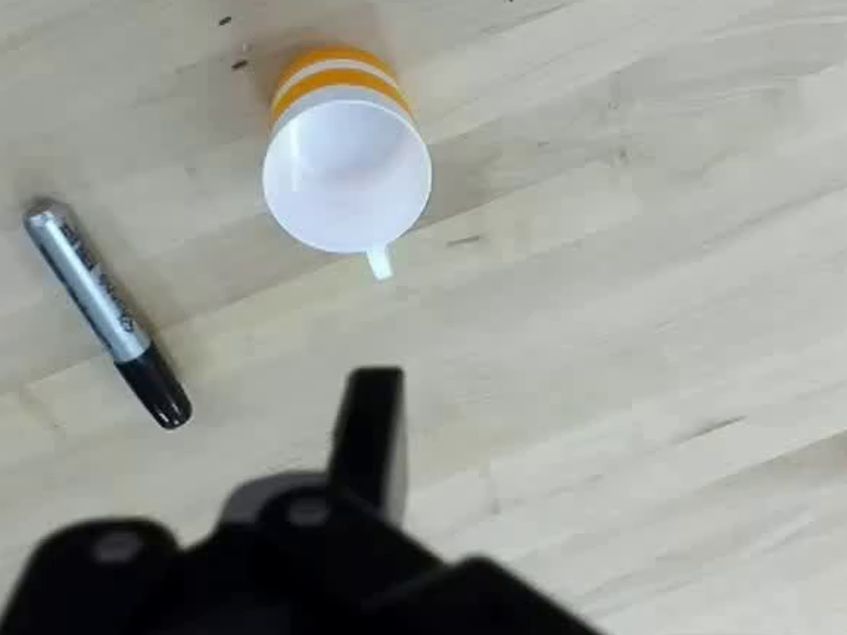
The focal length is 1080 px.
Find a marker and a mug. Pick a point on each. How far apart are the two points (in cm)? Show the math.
Marker: pixel (61, 243), depth: about 52.8 cm
Mug: pixel (349, 159), depth: about 47.6 cm
Difference across the image: about 15.2 cm
Depth difference = 52.8 - 47.6 = 5.2 cm
Distance = sqrt(difference across the image^2 + depth difference^2) = sqrt(15.2^2 + 5.2^2) = 16.1 cm
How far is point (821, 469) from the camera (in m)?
0.723
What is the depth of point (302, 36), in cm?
51.7
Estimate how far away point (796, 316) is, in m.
0.655
